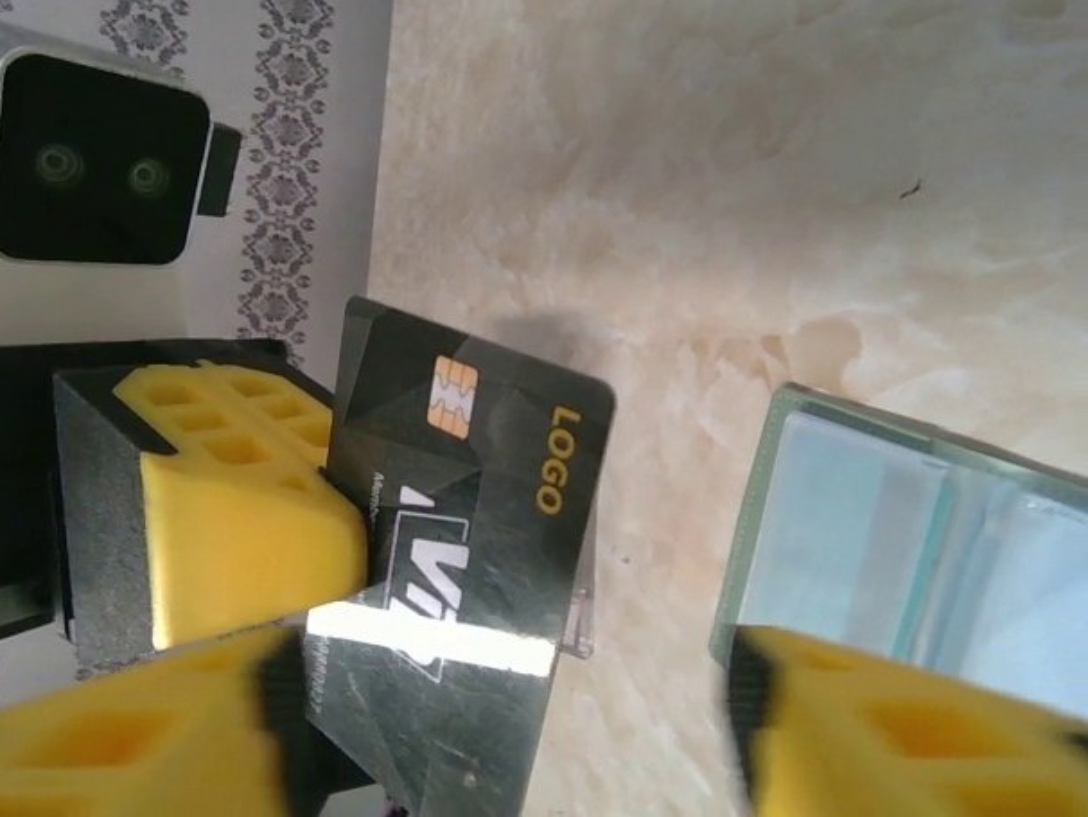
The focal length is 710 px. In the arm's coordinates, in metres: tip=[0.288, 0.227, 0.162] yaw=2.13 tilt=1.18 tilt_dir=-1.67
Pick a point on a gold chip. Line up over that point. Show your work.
Gold chip: pixel (455, 386)
Where the gripper would land: (1077, 588)
Gap right in the picture ~ -0.014 m
Gap up in the picture ~ 0.038 m
Picture right, in the arm's axes = (cos(yaw), sin(yaw)) = (cos(2.13), sin(2.13)) = (-0.531, 0.848)
Picture up, in the arm's axes = (-sin(yaw), cos(yaw)) = (-0.848, -0.531)
Move = gap right * picture right + gap up * picture up = -0.014 * (-0.531, 0.848) + 0.038 * (-0.848, -0.531) = (-0.025, -0.032) m
New position = tip + move = (0.288, 0.227) + (-0.025, -0.032) = (0.263, 0.195) m
Distance to move = sqrt((-0.025)**2 + (-0.032)**2) = 0.041 m
Lined up before moving (within 0.02 m)? 0.041 >= 0.02, so no
